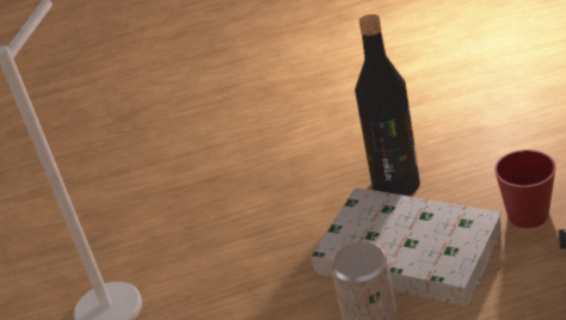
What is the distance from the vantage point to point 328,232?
151.2 cm

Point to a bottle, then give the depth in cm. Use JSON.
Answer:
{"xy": [385, 116], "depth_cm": 150.0}

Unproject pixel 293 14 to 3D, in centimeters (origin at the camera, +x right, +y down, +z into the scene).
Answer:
(2.1, -29.9, 212.1)

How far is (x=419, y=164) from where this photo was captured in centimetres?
165.4

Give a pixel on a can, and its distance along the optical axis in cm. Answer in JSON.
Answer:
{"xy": [364, 289], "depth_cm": 132.6}

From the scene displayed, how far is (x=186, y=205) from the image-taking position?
66.26 inches

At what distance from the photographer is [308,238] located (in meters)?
1.563

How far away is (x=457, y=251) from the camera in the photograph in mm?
1429

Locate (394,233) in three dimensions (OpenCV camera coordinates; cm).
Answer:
(16.0, 10.5, 148.2)

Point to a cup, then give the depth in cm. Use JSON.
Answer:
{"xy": [525, 198], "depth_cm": 144.4}

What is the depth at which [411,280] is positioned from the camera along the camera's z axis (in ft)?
4.625

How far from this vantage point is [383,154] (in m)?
1.543

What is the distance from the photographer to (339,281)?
133.3 centimetres
